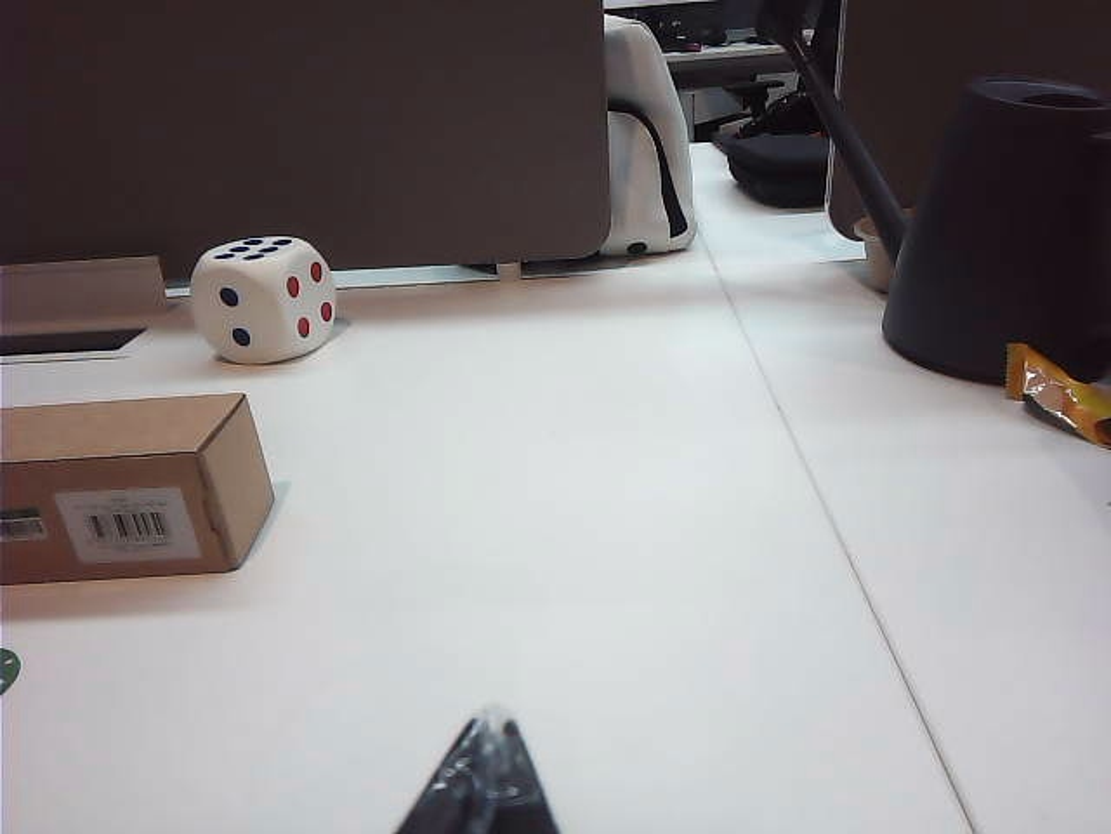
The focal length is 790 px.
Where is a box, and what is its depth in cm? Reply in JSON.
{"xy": [129, 487], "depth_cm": 36.4}
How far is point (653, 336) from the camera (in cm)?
61.6
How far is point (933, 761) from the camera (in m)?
0.27
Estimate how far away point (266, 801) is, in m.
0.27
